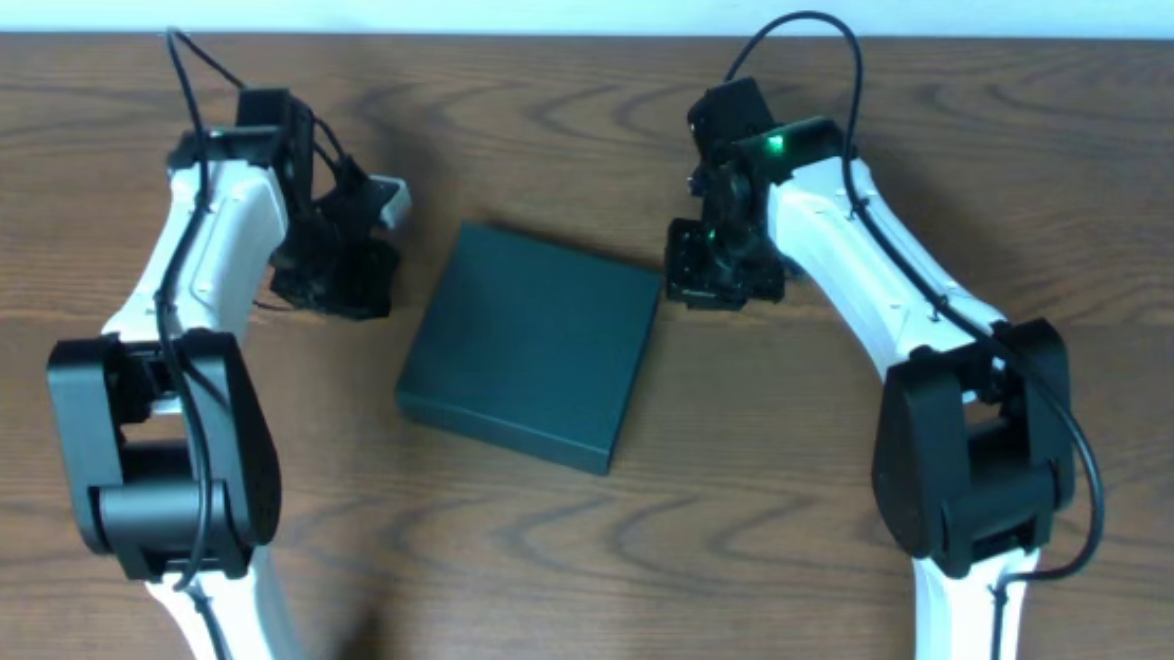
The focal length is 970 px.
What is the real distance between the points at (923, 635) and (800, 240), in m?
0.274
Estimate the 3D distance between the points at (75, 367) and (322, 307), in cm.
34.0
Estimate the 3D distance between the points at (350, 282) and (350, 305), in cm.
2.0
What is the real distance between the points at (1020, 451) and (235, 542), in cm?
43.5
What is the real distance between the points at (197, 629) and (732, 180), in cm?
44.2
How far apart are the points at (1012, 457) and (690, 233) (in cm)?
36.4
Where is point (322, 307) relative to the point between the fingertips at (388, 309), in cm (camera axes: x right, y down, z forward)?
-3.7, 0.5, -8.8
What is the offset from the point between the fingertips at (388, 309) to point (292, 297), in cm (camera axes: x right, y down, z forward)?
-6.5, -0.5, -7.9
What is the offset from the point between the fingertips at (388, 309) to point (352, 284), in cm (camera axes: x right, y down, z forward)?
-0.8, -1.4, -10.1
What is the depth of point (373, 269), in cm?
80.7
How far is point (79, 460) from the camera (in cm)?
49.9
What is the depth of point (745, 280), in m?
0.798
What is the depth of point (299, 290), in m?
0.824
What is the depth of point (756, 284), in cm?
82.1
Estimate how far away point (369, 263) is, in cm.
81.0
